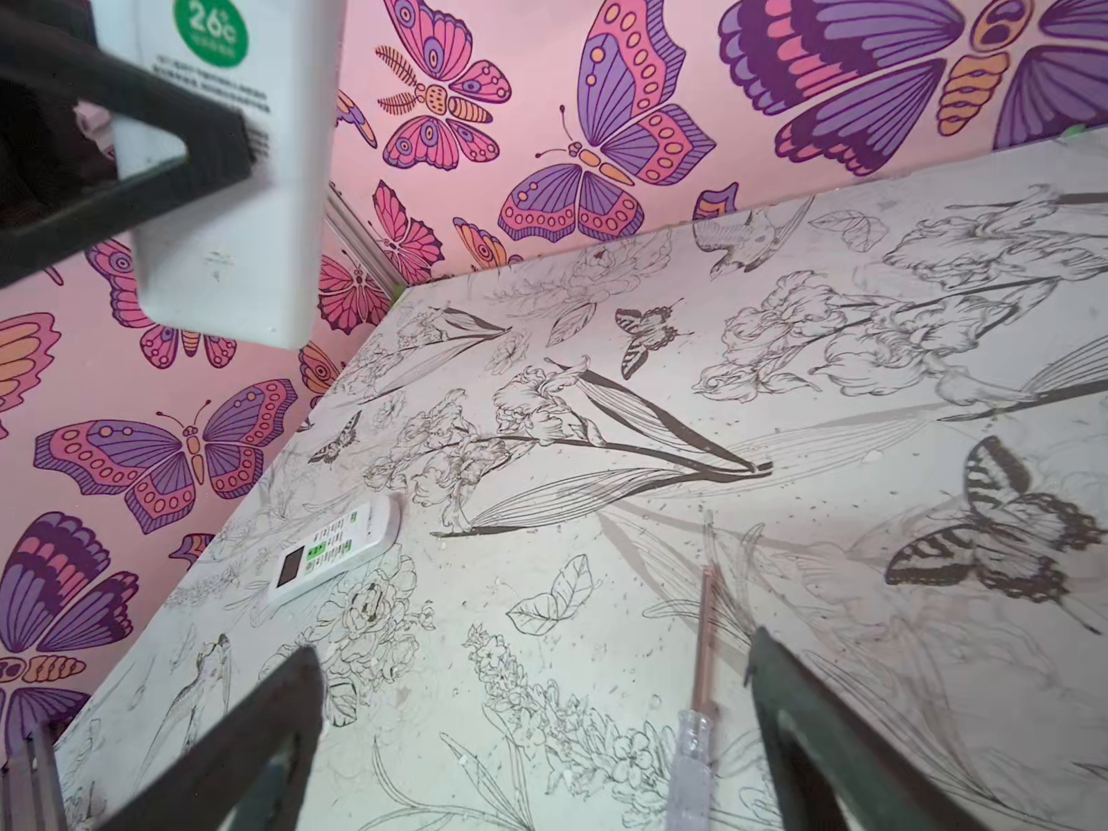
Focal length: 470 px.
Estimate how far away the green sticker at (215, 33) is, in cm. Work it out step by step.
True size ≈ 1.6 cm
Endpoints: (179, 33), (247, 33)
Apparent size = 247 − 179 = 68 px
Depth = focal length × true size / apparent size = 470 × 1.6 / 68 = 11.1 cm
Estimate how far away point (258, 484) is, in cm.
65.3
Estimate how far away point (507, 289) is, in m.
0.630
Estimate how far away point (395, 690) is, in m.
0.329
